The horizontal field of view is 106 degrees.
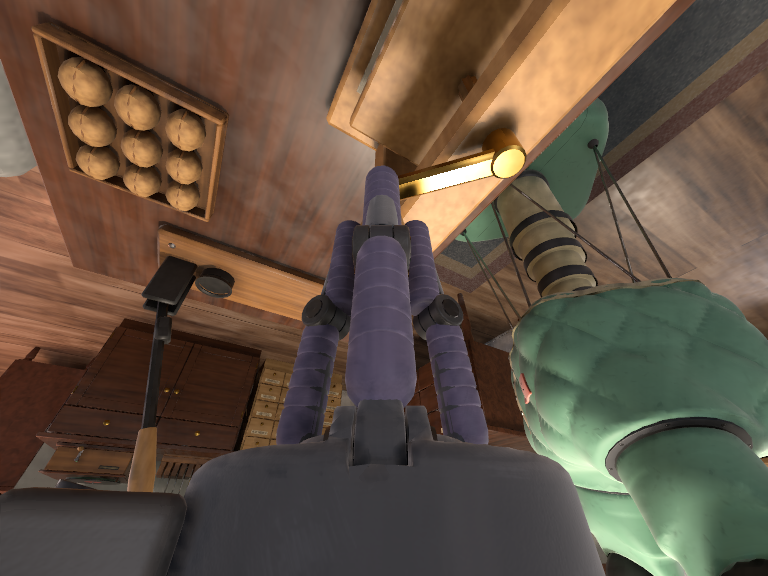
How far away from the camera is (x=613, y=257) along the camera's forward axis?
1.519 meters

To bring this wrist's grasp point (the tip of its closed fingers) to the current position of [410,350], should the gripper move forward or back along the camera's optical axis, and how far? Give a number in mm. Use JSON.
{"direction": "back", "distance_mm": 73}

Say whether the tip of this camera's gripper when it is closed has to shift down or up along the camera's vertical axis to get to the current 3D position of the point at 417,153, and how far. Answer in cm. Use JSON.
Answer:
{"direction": "up", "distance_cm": 8.4}

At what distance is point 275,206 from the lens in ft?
1.252

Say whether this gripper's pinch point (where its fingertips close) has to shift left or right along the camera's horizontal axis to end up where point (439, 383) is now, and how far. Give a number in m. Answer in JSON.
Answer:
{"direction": "right", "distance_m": 0.019}

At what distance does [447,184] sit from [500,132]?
33 millimetres

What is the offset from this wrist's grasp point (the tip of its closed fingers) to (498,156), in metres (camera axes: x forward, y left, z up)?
(0.000, -0.052, 0.033)

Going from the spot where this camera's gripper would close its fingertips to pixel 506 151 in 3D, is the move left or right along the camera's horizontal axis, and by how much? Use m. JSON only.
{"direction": "right", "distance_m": 0.055}

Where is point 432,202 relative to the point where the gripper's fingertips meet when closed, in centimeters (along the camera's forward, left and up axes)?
(4.2, -2.9, 2.5)

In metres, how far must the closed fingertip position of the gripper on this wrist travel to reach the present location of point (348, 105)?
0.200

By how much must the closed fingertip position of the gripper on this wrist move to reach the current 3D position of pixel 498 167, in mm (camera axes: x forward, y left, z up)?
(4, -53, 30)

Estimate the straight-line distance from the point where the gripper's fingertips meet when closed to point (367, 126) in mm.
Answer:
133

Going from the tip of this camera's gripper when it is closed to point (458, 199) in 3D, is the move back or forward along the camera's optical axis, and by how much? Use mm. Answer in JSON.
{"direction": "forward", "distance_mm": 40}

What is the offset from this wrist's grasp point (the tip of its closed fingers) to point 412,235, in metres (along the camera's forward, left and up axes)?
(0.003, -0.014, -0.001)

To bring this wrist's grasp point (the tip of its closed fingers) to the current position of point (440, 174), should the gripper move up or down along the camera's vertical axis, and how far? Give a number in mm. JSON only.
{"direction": "up", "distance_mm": 28}

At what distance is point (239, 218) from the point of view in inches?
15.61

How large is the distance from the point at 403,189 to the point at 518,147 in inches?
2.10

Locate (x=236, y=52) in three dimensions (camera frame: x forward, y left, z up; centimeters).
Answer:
(25.8, 13.0, 20.8)

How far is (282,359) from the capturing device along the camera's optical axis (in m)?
2.460
